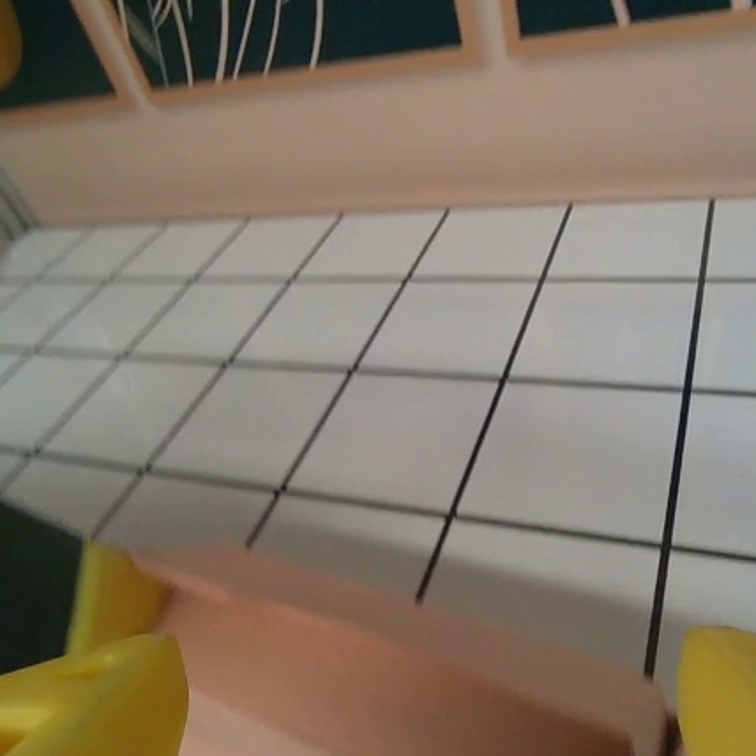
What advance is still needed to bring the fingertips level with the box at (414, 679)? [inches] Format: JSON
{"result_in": 2.2}
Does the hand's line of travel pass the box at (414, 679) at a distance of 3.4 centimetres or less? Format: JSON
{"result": false}
